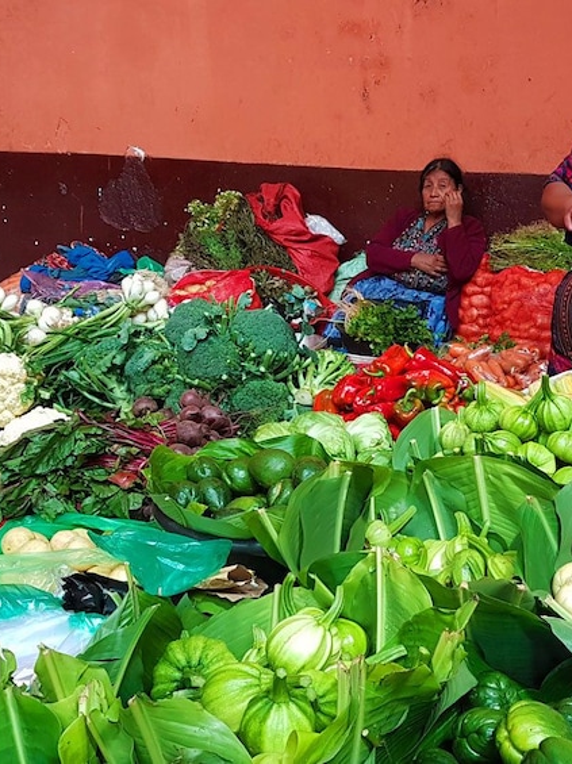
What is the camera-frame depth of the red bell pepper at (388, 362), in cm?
384.6
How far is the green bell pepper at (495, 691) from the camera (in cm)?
141.8
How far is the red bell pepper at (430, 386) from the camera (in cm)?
368.9
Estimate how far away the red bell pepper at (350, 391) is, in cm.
374.4
